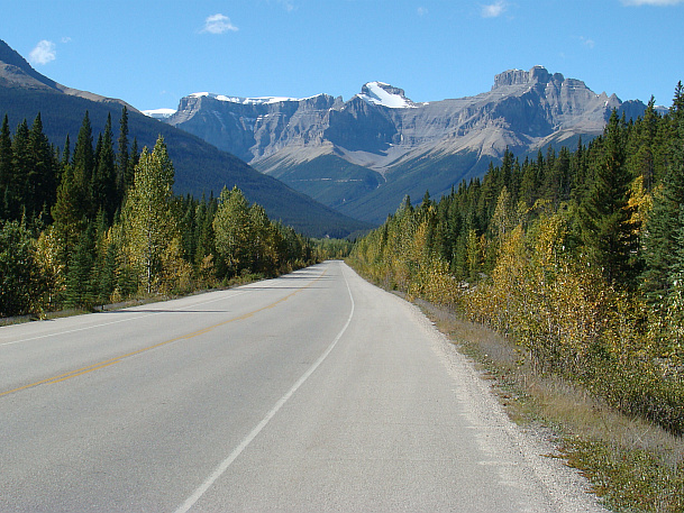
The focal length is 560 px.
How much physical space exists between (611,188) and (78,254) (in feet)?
118

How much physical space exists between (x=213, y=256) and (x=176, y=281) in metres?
18.9

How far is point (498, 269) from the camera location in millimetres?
21197

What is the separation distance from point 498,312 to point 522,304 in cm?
633

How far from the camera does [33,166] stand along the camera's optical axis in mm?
72547

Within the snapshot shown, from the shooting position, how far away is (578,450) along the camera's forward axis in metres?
6.61

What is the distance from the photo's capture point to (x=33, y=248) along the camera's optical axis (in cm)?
2617

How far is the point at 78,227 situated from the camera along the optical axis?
65.5 meters

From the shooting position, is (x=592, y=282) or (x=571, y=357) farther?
(x=592, y=282)

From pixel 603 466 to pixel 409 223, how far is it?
2006 inches

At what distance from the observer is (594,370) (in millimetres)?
11246

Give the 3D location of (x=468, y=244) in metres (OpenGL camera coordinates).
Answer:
(17.10, 1.67, -77.40)

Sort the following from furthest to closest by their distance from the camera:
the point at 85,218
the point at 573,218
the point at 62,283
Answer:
the point at 85,218, the point at 573,218, the point at 62,283

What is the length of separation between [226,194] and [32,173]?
84.3ft

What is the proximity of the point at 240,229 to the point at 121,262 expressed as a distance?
84.9 feet

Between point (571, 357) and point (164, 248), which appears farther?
point (164, 248)

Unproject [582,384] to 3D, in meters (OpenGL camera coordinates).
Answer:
(4.37, -2.33, -10.53)

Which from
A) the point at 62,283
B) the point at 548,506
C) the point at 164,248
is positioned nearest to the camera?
the point at 548,506

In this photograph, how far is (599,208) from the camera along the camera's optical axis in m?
42.1

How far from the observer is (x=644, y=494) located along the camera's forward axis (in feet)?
17.2

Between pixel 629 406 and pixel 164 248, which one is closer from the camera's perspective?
pixel 629 406

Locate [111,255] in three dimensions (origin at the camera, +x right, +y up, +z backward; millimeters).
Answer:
(-14444, 69, -34653)

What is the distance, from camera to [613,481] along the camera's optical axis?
5.59 m
